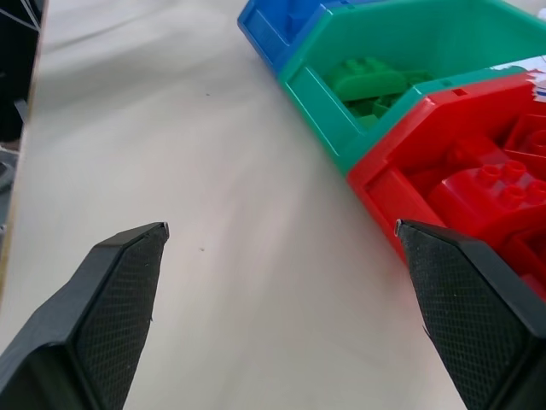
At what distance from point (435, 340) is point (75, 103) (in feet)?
1.11

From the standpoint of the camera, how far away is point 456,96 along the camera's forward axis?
17.5 cm

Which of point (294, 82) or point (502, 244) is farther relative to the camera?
point (294, 82)

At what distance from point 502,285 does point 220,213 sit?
18.2 cm

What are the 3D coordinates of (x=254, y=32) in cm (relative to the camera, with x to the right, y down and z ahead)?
(-1.3, -16.2, 32.0)

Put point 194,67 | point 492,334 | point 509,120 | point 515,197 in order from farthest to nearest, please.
point 194,67
point 509,120
point 515,197
point 492,334

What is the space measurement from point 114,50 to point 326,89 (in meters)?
0.26

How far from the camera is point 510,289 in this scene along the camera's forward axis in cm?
6.2

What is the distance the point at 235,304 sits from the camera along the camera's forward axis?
18.7 centimetres

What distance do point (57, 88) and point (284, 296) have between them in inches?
11.80

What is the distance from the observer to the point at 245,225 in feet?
0.73

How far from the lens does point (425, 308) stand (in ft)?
0.28

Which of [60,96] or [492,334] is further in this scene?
[60,96]

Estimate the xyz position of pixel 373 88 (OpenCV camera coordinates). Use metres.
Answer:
(0.080, -0.088, 0.256)

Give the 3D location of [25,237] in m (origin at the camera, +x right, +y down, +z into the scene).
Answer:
(-0.154, 0.022, 0.211)

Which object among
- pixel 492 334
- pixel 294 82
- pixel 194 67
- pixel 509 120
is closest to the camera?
pixel 492 334

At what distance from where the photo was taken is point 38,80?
33.2cm

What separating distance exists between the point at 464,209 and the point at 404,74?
15.5 cm

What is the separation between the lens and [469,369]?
6.8cm

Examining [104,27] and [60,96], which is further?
[104,27]

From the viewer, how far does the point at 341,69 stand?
262 millimetres

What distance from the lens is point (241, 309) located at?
185 mm

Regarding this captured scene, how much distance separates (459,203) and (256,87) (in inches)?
8.48
